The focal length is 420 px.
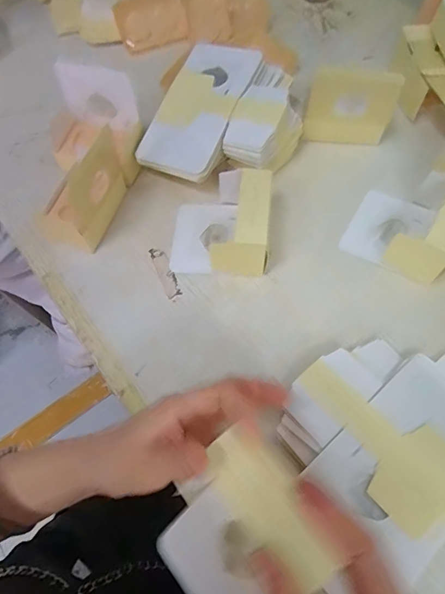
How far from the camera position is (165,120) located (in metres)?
0.502

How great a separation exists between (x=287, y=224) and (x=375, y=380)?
19.7 centimetres

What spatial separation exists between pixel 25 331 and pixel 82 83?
935 millimetres

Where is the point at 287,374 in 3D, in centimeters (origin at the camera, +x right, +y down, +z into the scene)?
(6.2, 7.4, 39.8)

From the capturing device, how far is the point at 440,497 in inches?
12.88

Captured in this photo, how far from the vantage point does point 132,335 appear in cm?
43.2

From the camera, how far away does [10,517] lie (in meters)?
0.292

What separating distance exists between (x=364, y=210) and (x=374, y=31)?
1.107ft

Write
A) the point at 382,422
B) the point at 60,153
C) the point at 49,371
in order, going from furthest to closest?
1. the point at 49,371
2. the point at 60,153
3. the point at 382,422

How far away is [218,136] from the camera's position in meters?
0.471

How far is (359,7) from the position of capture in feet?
2.191

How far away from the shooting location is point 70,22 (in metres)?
0.663

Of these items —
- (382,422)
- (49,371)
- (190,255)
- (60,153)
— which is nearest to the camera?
(382,422)

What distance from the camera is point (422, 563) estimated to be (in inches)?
12.25

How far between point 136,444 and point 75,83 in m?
0.420

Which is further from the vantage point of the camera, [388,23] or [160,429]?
[388,23]

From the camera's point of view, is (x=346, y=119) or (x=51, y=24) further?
(x=51, y=24)

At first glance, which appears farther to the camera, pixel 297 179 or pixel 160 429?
pixel 297 179

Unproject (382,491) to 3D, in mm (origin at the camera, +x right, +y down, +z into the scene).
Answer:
(129, 157, 332)

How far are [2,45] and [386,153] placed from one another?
1.987 ft

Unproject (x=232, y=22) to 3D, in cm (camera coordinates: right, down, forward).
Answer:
(1.5, -41.2, 63.3)

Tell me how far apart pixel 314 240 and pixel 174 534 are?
0.321m

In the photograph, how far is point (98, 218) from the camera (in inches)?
18.03
